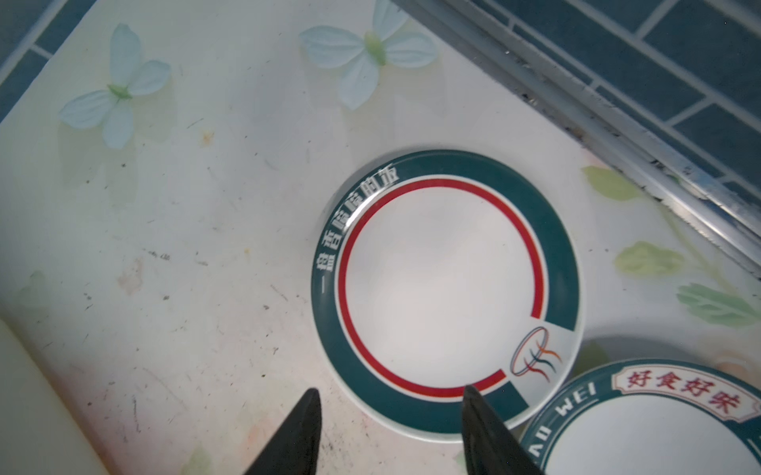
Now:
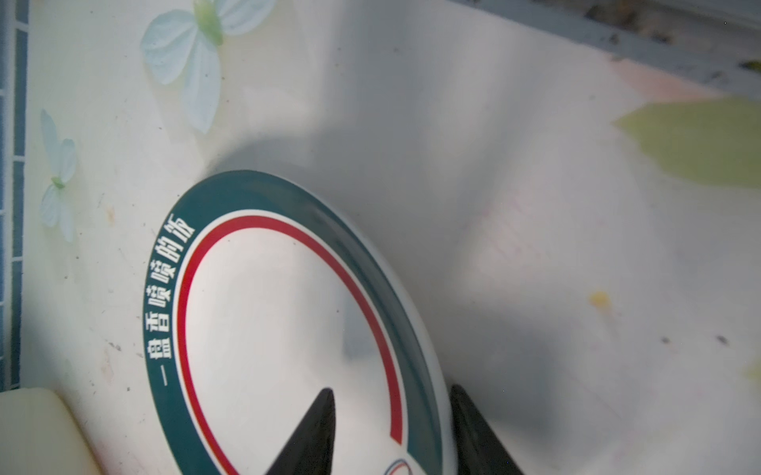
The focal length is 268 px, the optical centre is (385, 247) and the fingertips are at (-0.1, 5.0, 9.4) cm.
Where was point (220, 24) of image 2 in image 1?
[384, 55]
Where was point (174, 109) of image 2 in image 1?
[325, 85]
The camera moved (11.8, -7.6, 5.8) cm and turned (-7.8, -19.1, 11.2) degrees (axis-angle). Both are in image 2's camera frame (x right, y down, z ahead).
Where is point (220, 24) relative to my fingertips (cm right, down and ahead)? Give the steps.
In image 1: (384, 55)
Lens distortion: small
With the camera's turn undone = (384, 55) rotated by (7.8, 19.1, -11.2) degrees = (433, -19)
Parallax in x = 433 − 220 = 213 px
Pixels from centre = 433 − 385 = 48 px
Depth = (focal length × move right − pixels from centre × move ahead) ÷ parallax = (268 × 11.8 − 48 × 5.8) ÷ 213 = (3162.4 − 278.4) ÷ 213 = 2884 ÷ 213 = 13.5 cm
Right of the camera ≈ -8.4 cm
Down from the camera ≈ -10.6 cm
From the fingertips = (right, down, depth) − fingertips = (-8.4, -10.6, 13.5) − (-0.1, 5.0, 9.4) = (-8.3, -15.6, 4.1) cm
Between the fingers? no
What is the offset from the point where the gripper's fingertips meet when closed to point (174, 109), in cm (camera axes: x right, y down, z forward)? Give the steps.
In image 1: (325, 85)
Lens distortion: small
With the camera's turn undone = (325, 85) rotated by (7.8, 19.1, -11.2) degrees = (378, 46)
Parallax in x = 378 − 174 = 204 px
Pixels from centre = 378 − 385 = -7 px
Depth = (focal length × move right − pixels from centre × move ahead) ÷ parallax = (268 × 11.8 − (-7) × 5.8) ÷ 204 = (3162.4 − (-40.6)) ÷ 204 = 3203 ÷ 204 = 15.7 cm
Right of the camera ≈ -12.4 cm
Down from the camera ≈ -7.7 cm
From the fingertips = (right, down, depth) − fingertips = (-12.4, -7.7, 15.7) − (-0.1, 5.0, 9.4) = (-12.3, -12.7, 6.3) cm
Between the fingers? no
